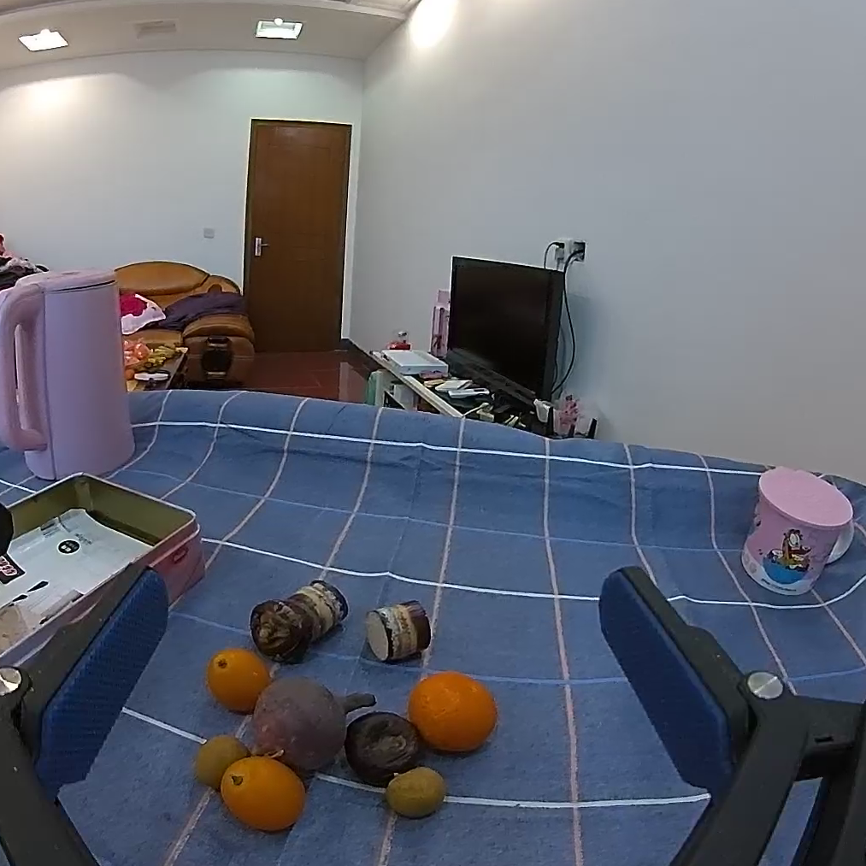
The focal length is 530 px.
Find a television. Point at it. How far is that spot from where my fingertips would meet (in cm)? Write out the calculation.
Where the fingertips would meet: at (385, 562), depth ~ 12.9 cm
Television: at (505, 309), depth ~ 190.8 cm
Forward = object depth - fingertip depth = 190.8 - 12.9 = 177.9 cm
Right of the fingertips ~ 46.5 cm
Down from the fingertips ~ -44.3 cm
Total distance = sqrt(forward**2 + right**2 + down**2) = sqrt(177.9**2 + 46.5**2 + (-44.3)**2) = 189.1 cm
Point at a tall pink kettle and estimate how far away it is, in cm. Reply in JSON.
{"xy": [55, 344], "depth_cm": 45.0}
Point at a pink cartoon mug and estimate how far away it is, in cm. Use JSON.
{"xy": [804, 514], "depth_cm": 33.0}
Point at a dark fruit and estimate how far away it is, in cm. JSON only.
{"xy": [382, 745], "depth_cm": 21.8}
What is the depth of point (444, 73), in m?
2.526
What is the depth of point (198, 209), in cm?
393.9
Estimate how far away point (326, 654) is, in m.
0.304
